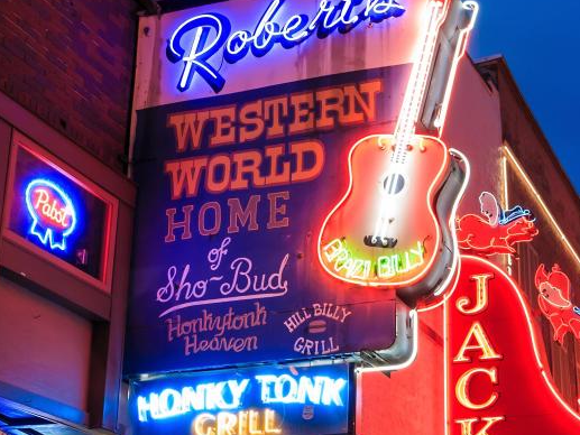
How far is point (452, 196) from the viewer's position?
34.0ft

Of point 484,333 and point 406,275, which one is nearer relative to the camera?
point 406,275

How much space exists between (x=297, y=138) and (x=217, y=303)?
1.60 meters

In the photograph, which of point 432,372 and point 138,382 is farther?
point 432,372

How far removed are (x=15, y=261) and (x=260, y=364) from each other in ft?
6.73

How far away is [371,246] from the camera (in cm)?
973

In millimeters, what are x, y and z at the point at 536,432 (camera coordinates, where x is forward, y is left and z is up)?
(14696, -2969, -2584)

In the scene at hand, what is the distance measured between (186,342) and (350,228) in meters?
1.64

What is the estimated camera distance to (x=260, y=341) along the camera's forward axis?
965cm

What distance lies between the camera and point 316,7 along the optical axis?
1099 centimetres

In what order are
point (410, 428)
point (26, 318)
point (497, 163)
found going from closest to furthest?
point (26, 318) < point (410, 428) < point (497, 163)

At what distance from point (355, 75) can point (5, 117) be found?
300 cm

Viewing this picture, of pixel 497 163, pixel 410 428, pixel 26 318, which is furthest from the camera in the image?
pixel 497 163

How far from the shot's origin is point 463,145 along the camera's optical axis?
18.0m

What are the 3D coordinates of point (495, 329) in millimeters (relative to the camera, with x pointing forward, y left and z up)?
(15911, -2670, -1452)

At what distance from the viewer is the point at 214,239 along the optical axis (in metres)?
10.3

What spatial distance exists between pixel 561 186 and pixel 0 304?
1778 cm

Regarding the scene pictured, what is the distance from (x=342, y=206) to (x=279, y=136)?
3.35 ft

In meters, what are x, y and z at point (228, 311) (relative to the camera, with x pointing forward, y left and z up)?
(9.92, 0.50, -0.76)

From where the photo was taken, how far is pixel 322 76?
1071 centimetres

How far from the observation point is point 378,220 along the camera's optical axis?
387 inches

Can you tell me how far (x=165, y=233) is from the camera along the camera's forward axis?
34.9ft
